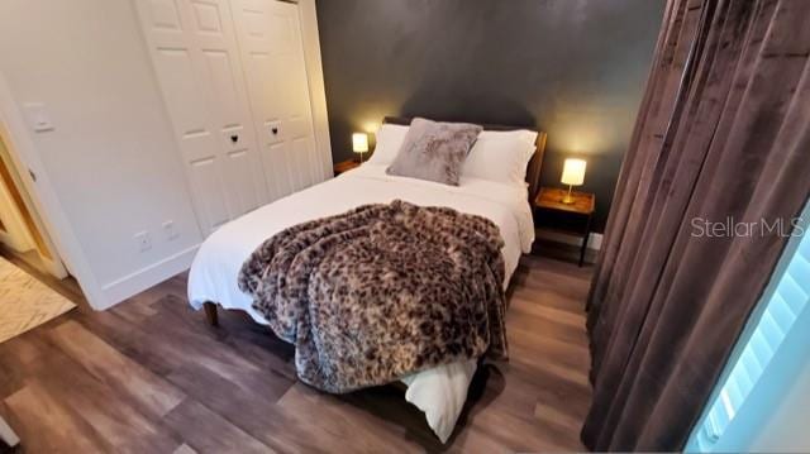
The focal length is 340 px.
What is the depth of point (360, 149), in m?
3.402
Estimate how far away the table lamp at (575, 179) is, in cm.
247.9
